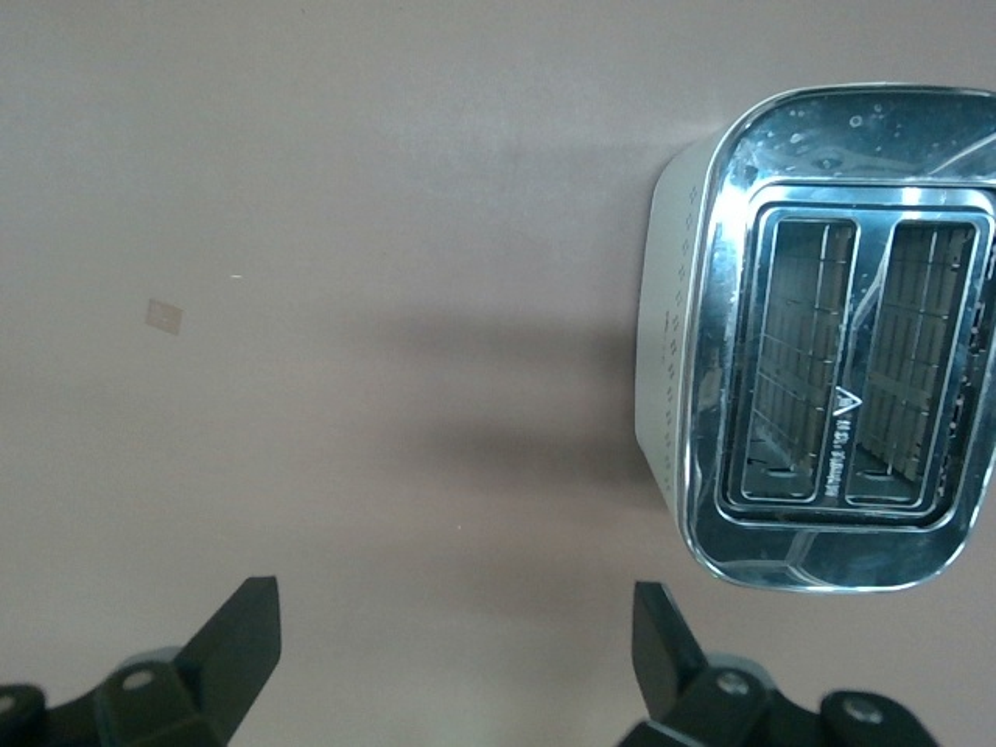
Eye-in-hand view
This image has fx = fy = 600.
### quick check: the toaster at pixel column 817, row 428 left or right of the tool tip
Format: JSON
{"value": "right"}

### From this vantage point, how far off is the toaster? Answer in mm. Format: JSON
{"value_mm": 302}

